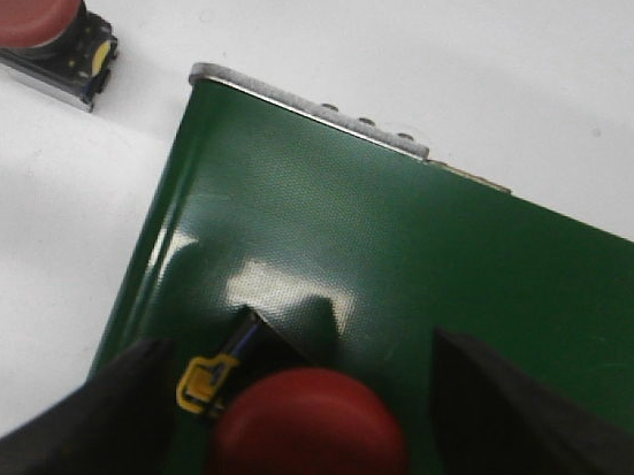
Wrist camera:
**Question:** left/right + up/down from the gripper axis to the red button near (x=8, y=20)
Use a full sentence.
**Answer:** The gripper should go 8.2 cm to the left and 7.4 cm up.

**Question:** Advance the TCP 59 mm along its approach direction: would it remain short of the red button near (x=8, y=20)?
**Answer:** Yep

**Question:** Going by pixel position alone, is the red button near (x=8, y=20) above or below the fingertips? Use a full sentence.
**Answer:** In the picture, the red button near (x=8, y=20) is above the fingertips.

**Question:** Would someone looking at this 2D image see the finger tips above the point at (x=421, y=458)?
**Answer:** Yep.

